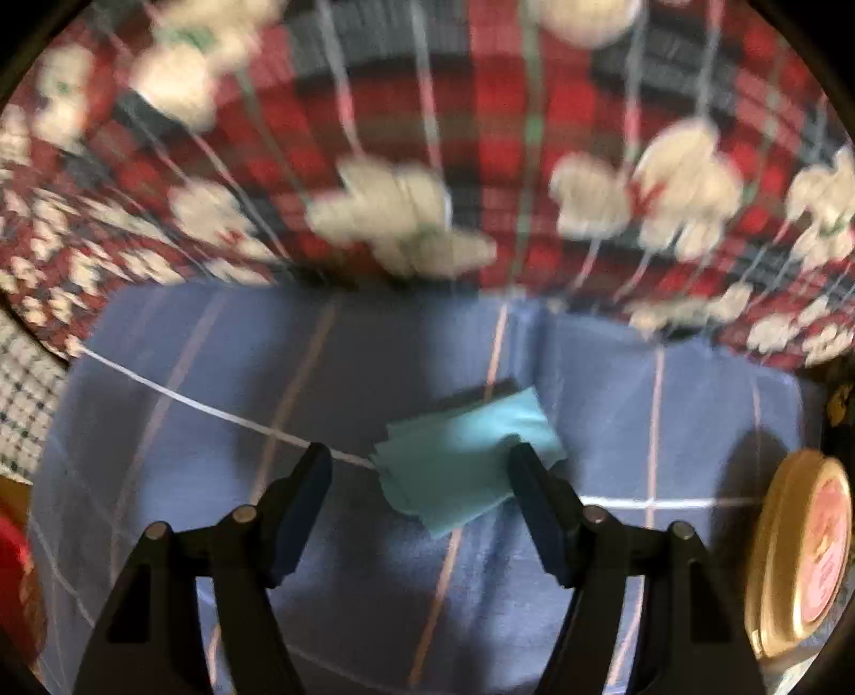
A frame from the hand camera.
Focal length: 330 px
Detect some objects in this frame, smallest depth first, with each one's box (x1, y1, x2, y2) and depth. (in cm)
teal folded cloth: [371, 388, 565, 537]; 11.9 cm
blue plaid cloth: [29, 283, 824, 695]; 15.5 cm

